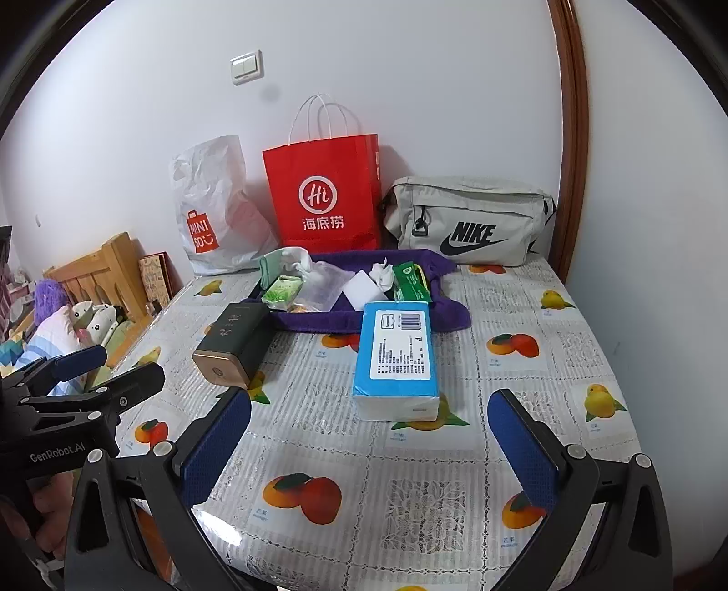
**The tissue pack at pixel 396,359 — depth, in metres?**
0.306 metres

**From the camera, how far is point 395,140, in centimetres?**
57.5 centimetres

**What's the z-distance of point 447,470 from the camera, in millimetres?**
249 millimetres

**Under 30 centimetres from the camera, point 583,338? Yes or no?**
no

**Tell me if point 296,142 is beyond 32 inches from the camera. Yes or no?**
no

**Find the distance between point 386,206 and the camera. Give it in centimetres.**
62.3 centimetres

